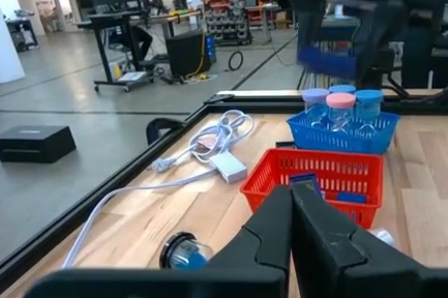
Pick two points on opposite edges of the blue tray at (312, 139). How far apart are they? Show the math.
Physical size ≈ 15.9 cm
Edge pixels: (292, 132), (393, 133)
Size in pixels = √((393 - 292)² + (133 - 132)²) = 101 px
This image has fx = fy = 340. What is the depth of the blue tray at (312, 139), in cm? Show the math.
Distance from the camera = focal length × physical size / size in pixels = 340 × 15.9 / 101 = 53.5 cm
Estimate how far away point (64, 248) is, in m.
0.399
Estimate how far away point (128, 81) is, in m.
4.388
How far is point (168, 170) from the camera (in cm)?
56.0
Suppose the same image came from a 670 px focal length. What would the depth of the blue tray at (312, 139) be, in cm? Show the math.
Distance from the camera = focal length × physical size / size in pixels = 670 × 15.9 / 101 = 105.5 cm
